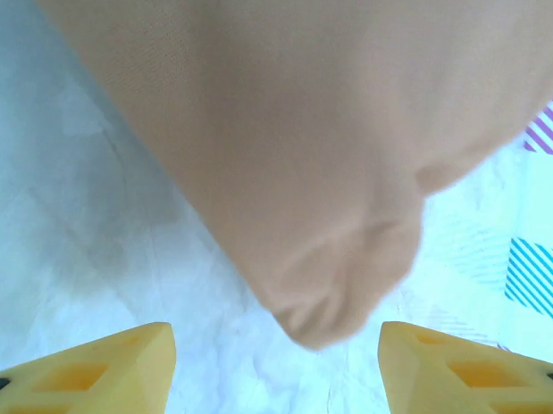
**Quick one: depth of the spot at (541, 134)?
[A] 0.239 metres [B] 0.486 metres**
A

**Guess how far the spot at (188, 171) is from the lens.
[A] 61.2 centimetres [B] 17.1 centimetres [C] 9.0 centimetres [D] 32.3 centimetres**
C

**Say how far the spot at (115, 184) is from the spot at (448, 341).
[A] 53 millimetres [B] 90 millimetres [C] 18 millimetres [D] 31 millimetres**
B

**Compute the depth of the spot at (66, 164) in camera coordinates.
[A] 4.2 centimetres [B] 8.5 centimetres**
B

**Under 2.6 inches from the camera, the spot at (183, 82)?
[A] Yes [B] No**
B

